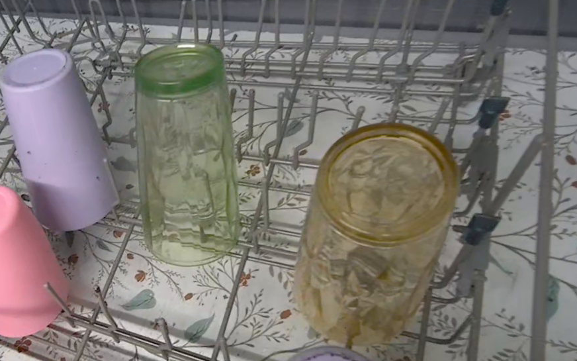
Is the camera more than 40 cm away from the spot at (358, 169)? Reply YES or NO. -> NO
Any idea how far the spot at (358, 169) is from the spot at (6, 206)? -> Approximately 22.8 cm
Give me the depth of the spot at (259, 190). -> Approximately 45.4 cm
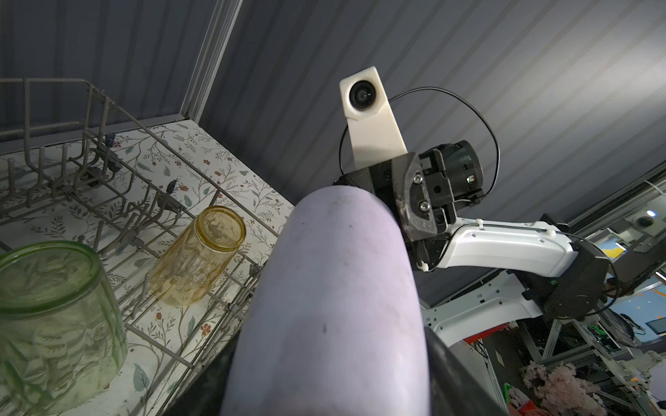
Is the camera more than 13 cm away from the spot at (267, 360)? Reply YES or NO. -> NO
Any idea how far the spot at (389, 329) is from the spot at (267, 360)? -> Approximately 3.5 cm
Give me the depth of the spot at (374, 121). -> Approximately 19.2 cm
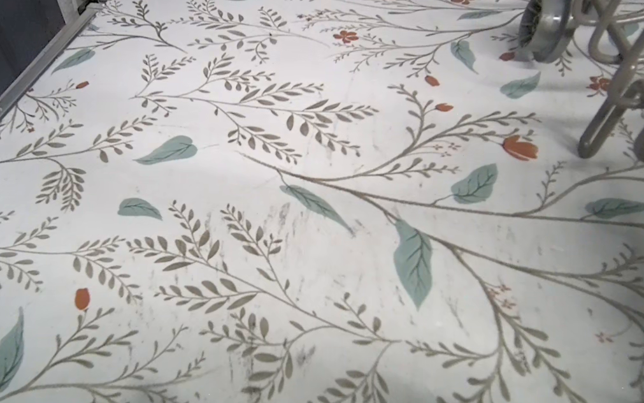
Is the camera more than 29 cm away from the spot at (153, 354)? Reply YES or NO. -> NO
Any idea how far the spot at (153, 354) is from the spot at (13, 282)? -> Approximately 7.3 cm
Give me the depth of the spot at (13, 282). -> Approximately 15.8 cm
